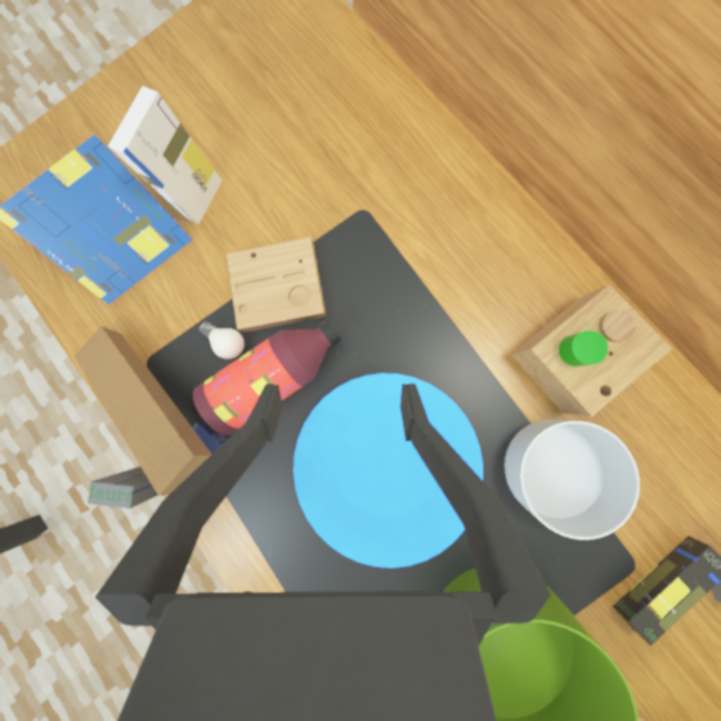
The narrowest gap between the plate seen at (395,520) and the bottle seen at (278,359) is 2.7 centimeters.
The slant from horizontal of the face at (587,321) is 0°.
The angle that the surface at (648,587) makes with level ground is 90°.
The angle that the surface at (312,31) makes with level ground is 0°.
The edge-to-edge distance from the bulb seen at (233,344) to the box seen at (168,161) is 14.8 centimeters.
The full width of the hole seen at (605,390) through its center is 1.3 centimeters.
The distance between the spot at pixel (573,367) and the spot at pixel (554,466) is 12.8 centimeters.
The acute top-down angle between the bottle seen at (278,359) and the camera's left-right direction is 34°.
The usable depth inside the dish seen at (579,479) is 4.7 centimeters.
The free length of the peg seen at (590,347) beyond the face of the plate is 2.5 centimeters.
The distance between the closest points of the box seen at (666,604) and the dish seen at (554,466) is 9.4 centimeters.
